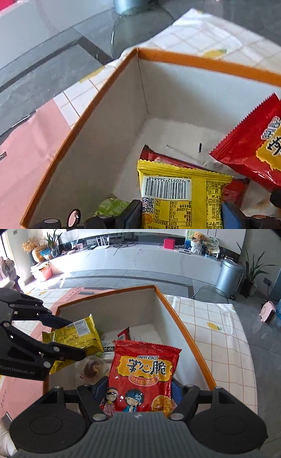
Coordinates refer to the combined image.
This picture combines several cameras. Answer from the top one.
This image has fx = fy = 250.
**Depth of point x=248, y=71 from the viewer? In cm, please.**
Seen from the camera, point x=248, y=71 lies at a depth of 22.9 centimeters.

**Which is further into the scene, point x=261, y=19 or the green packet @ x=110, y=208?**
Comparing the green packet @ x=110, y=208 and point x=261, y=19, the more distant object is point x=261, y=19.

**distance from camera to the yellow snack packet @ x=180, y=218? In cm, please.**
The camera sees the yellow snack packet @ x=180, y=218 at a depth of 13.3 centimeters.

